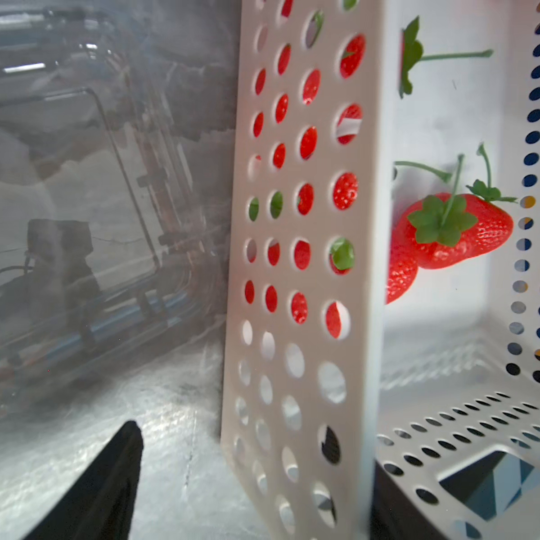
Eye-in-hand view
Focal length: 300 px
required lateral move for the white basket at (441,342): Right.
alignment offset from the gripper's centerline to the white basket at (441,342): Right 14.5 cm and down 5.5 cm.
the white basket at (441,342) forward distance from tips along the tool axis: 10.7 cm.
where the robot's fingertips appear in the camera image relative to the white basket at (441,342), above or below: Below.
